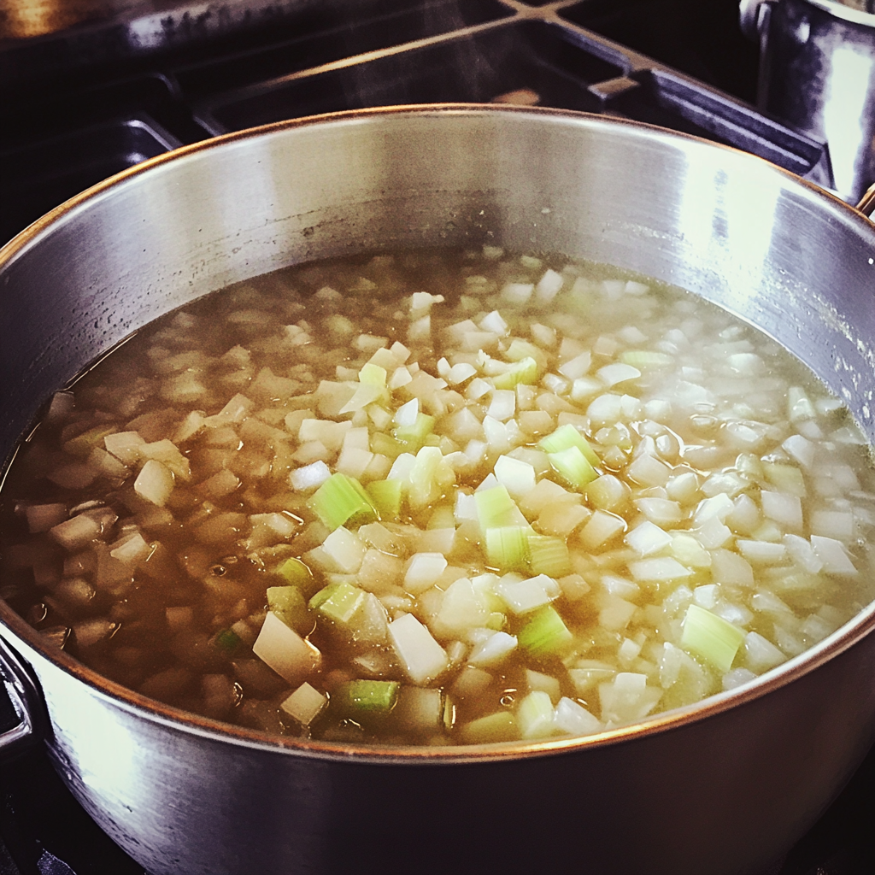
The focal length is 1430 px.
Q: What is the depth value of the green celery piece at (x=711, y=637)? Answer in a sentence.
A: The distance between the camera and the green celery piece at (x=711, y=637) comes out to 0.374 meters.
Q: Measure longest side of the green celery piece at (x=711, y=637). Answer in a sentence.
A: Measured end to end, the green celery piece at (x=711, y=637) is approximately 0.017 meters.
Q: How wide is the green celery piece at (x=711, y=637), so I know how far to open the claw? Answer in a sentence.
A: The span of the green celery piece at (x=711, y=637) from edge to edge is 0.012 meters.
